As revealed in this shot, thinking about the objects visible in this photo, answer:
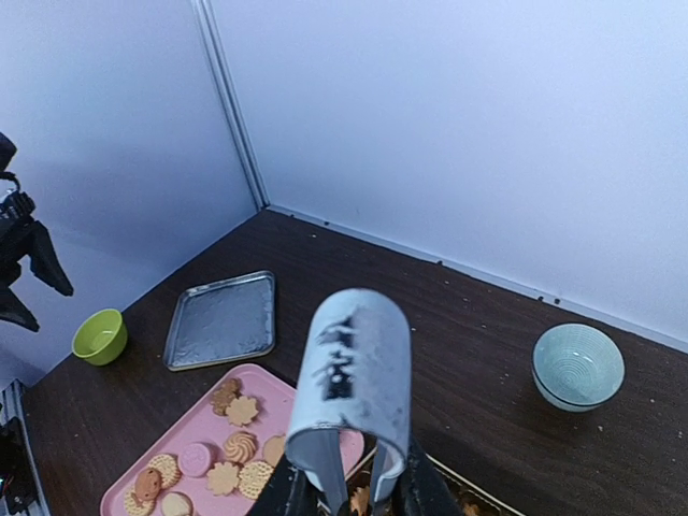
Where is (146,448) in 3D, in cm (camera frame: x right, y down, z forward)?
(-27.0, 25.8, 38.8)

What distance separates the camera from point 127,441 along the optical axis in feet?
1.308

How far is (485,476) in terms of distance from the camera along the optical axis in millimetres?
310

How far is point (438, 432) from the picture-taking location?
36.4 cm

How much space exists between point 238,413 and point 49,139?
577 millimetres

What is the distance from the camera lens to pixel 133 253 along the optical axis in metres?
0.680

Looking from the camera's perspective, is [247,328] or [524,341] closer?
[524,341]

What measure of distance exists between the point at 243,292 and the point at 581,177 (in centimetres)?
54.6

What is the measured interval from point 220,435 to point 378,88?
1.721 feet

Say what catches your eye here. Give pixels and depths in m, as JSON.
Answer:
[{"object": "green bowl", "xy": [99, 335], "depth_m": 0.552}, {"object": "silver tray", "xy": [221, 318], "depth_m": 0.569}, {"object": "pale blue-green bowl", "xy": [577, 366], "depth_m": 0.359}]

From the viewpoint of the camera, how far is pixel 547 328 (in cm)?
44.1

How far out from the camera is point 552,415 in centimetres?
34.4

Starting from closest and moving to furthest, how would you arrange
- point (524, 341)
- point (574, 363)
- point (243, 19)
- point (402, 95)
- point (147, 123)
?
point (574, 363) → point (524, 341) → point (402, 95) → point (243, 19) → point (147, 123)

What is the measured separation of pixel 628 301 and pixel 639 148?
0.222 m

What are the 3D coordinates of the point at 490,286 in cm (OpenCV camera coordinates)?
(21.4, 4.7, 52.4)

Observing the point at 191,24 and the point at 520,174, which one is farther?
the point at 191,24

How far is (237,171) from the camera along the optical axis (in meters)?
0.827

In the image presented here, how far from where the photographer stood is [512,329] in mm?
454
